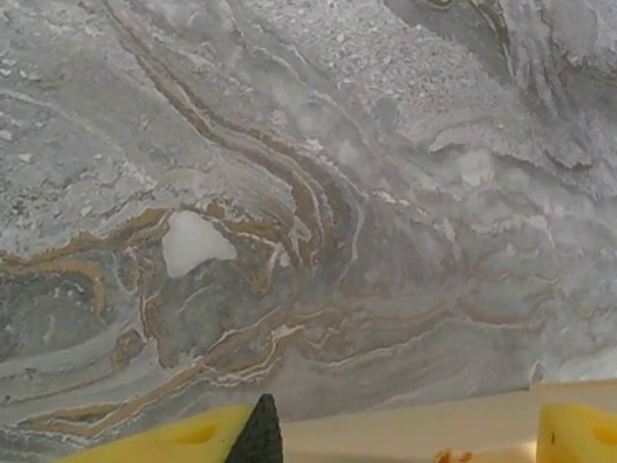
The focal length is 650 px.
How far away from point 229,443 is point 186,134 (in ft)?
0.427

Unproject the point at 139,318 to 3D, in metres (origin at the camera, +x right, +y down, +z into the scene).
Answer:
(-0.043, 0.022, 0.175)

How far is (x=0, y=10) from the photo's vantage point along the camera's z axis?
0.174 m

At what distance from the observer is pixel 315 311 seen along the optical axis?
0.205 metres

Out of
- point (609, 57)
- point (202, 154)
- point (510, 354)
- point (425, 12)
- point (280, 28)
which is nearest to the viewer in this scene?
point (202, 154)

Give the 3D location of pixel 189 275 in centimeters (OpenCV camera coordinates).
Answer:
(-3.2, 1.2, 18.5)

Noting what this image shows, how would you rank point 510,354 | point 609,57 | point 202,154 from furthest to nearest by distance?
point 609,57, point 510,354, point 202,154

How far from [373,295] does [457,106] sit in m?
0.100

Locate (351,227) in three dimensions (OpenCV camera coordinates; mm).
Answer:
(15, -2, 222)

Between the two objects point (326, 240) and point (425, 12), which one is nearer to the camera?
point (326, 240)

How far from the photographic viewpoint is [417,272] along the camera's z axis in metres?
0.234

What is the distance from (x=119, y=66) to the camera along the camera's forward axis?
0.189 meters

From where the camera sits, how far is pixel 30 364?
159 millimetres

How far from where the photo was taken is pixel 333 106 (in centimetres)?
23.1

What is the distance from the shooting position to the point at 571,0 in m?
0.356

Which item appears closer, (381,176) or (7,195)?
(7,195)

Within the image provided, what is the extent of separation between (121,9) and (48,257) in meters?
0.076

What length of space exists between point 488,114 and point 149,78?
0.154 metres

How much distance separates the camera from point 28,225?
0.543ft

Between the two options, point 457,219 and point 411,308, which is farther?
point 457,219

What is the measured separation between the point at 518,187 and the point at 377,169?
8.3 cm

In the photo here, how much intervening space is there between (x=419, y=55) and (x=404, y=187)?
0.208 feet

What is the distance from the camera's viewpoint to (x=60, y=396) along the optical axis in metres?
0.160
